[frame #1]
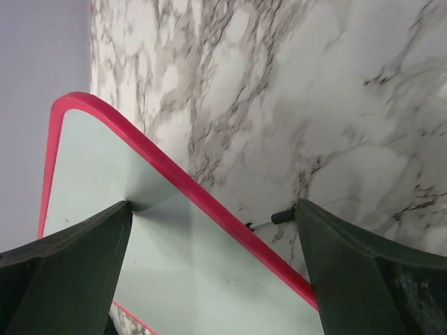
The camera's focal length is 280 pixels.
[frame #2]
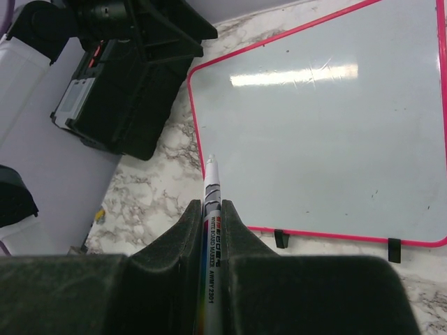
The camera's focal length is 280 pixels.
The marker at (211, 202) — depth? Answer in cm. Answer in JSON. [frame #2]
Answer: {"answer_cm": 13.4}
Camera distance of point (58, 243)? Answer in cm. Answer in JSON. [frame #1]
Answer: {"answer_cm": 8.7}
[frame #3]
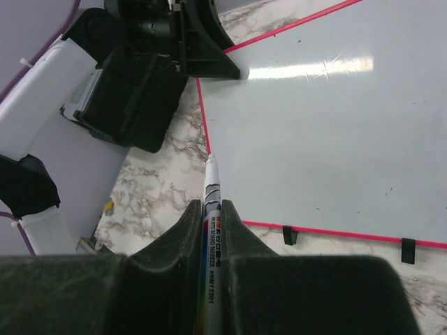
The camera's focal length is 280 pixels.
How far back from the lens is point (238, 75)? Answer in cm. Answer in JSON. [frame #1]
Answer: {"answer_cm": 26.0}
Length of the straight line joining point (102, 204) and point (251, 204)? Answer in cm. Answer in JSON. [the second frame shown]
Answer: {"answer_cm": 53.2}
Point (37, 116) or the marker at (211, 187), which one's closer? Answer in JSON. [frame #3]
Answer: {"answer": "marker at (211, 187)"}
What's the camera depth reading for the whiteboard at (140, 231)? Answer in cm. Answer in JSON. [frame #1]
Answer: {"answer_cm": 15.4}
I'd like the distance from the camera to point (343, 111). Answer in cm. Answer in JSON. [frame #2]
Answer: {"answer_cm": 33.1}
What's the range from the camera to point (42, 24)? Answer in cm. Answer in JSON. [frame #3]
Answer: {"answer_cm": 65.1}
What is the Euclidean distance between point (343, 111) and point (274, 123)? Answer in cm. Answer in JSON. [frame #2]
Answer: {"answer_cm": 9.4}
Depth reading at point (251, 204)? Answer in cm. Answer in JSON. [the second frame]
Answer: {"answer_cm": 44.0}
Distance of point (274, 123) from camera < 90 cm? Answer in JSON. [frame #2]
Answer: {"answer": true}
